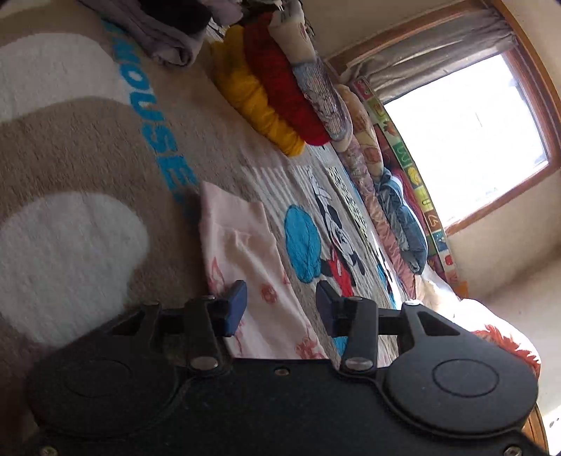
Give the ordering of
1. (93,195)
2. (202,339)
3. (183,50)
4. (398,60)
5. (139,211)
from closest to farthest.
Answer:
1. (202,339)
2. (93,195)
3. (139,211)
4. (183,50)
5. (398,60)

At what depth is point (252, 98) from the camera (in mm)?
298

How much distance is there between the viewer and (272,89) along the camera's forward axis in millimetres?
298

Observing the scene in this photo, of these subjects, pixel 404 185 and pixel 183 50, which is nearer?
pixel 183 50

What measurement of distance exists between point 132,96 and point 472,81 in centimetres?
206.4

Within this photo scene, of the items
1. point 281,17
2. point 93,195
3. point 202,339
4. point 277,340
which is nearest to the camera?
point 202,339

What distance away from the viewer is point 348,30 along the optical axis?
4.747 ft

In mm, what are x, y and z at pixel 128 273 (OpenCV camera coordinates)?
(-67, 21, 99)

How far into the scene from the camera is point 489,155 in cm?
139.3

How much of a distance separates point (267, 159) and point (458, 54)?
1815 mm

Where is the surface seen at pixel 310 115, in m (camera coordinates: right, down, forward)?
(0.039, -0.152, 0.337)

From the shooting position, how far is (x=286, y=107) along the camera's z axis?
1.062 feet

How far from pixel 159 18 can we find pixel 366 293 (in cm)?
49.9

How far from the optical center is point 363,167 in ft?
4.093

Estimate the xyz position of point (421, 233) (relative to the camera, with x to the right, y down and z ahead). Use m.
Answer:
(0.773, 0.038, 1.308)

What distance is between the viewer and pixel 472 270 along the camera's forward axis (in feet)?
5.294

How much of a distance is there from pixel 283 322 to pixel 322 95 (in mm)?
271

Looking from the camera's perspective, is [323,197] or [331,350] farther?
[323,197]

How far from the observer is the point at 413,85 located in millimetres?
1379

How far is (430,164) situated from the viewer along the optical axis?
5.150ft

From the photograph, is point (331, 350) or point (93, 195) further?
point (331, 350)

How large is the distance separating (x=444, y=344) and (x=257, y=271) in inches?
5.34

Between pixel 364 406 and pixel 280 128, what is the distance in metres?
0.359
